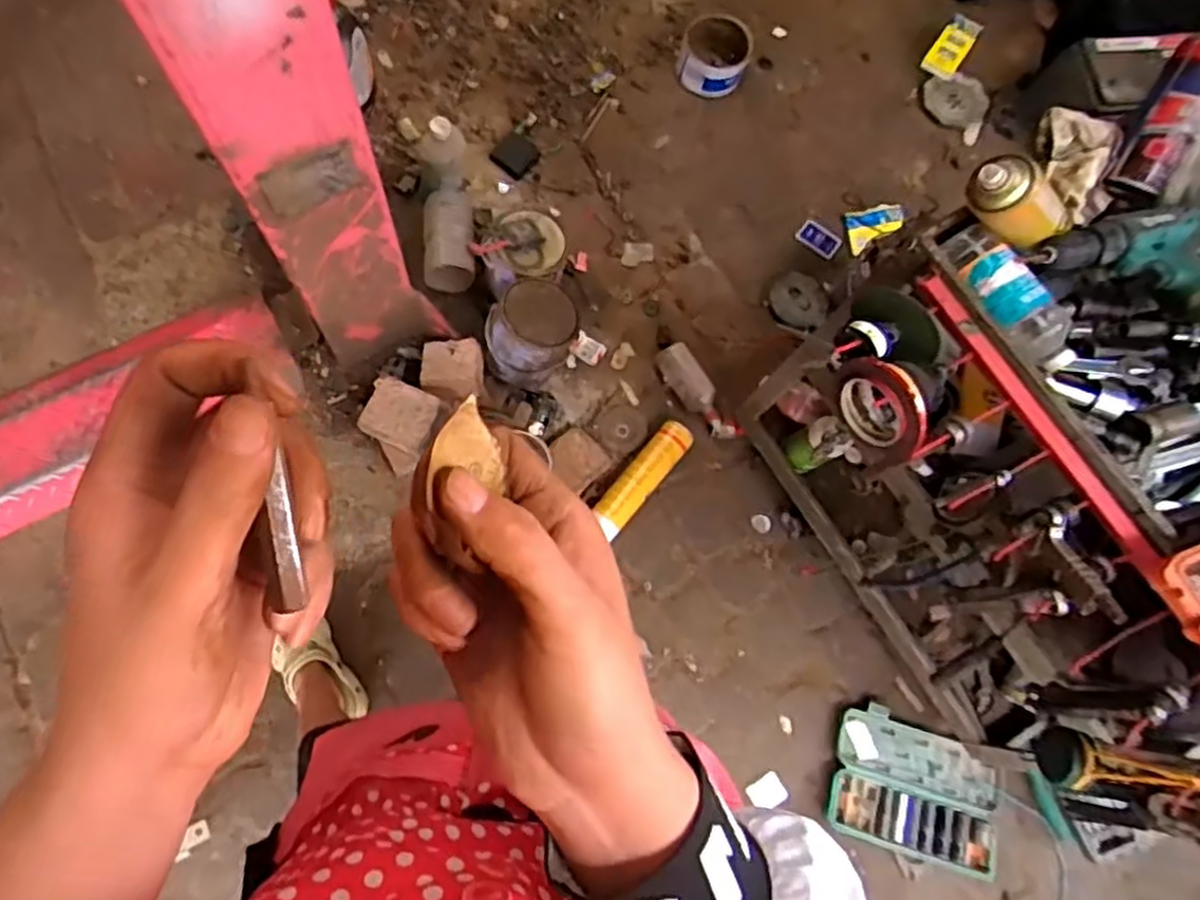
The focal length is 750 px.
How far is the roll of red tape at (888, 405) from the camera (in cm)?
82.1
